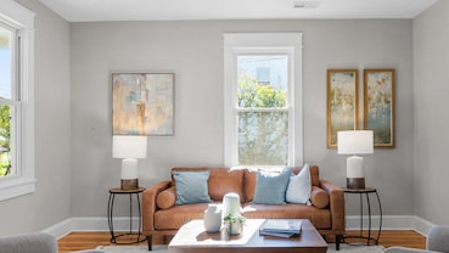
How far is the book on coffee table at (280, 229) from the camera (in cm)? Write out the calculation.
Opposite edges: (259, 229), (301, 229)
True span ≈ 31.8 cm
Span in the image = 301 − 259 = 42 px
Focal length ≈ 400 px
Distance = focal length × true span / span in the image = 400 × 31.8 / 42 = 302.9 cm
